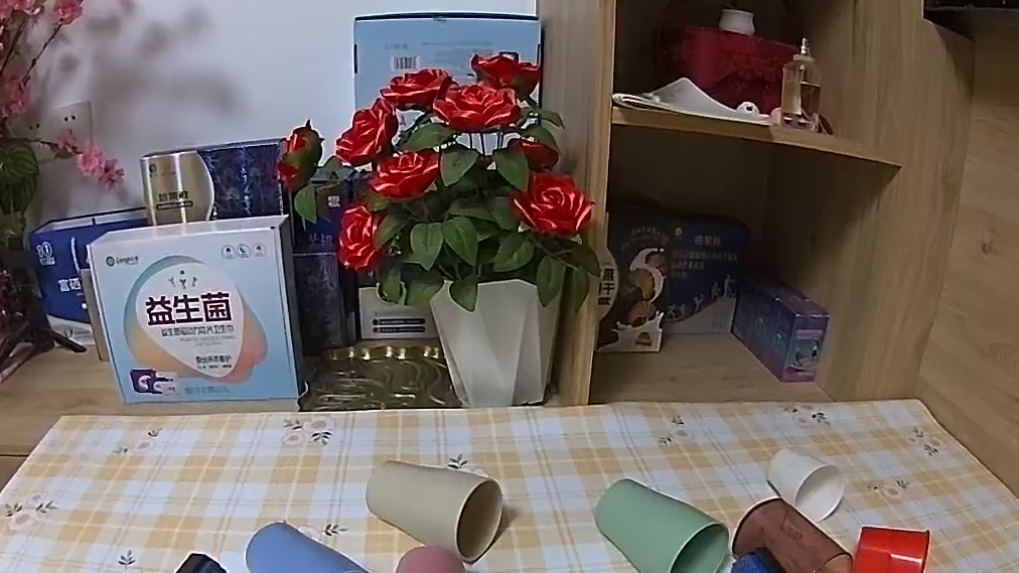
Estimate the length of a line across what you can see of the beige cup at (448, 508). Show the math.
Actual size ≈ 12.0 cm
Opposite edges: (371, 475), (498, 529)
Size in the image = √((498 − 371)² + (529 − 475)²) = 138 px
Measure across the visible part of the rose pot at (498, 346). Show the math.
Actual size ≈ 13.3 cm
Opposite edges: (443, 349), (555, 338)
Size in the image = √((555 − 443)² + (349 − 338)²) = 113 px
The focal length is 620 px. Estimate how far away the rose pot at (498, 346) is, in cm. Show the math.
Distance from the camera = focal length × actual size / size in the image = 620 × 13.3 / 113 = 73.0 cm
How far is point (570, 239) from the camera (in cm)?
64.0
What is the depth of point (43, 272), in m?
0.877
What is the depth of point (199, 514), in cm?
54.7
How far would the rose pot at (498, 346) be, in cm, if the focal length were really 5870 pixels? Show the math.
Distance from the camera = focal length × actual size / size in the image = 5870 × 13.3 / 113 = 690.9 cm
